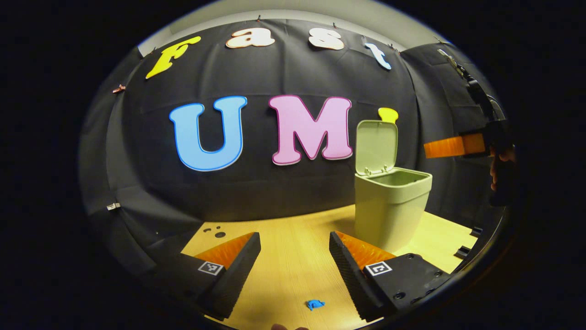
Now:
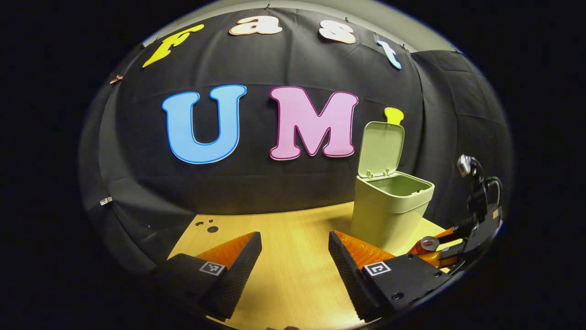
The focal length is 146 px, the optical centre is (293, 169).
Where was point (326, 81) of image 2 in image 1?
[319, 88]
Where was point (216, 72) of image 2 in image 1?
[218, 84]
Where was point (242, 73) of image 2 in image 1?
[242, 85]
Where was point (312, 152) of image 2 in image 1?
[312, 156]
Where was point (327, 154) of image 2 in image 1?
[326, 157]
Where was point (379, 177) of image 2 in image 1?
[378, 174]
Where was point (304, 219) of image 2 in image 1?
[309, 223]
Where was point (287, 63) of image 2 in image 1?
[282, 73]
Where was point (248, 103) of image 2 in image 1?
[249, 112]
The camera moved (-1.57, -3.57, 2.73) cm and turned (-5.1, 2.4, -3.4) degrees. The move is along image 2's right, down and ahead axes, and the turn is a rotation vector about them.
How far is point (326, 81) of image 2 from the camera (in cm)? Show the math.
Match in image 1: (319, 88)
Lens distortion: too large to triangulate
Depth ≈ 47.3 cm
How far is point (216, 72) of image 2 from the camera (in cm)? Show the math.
Match in image 1: (218, 84)
Lens distortion: too large to triangulate
Depth ≈ 35.6 cm
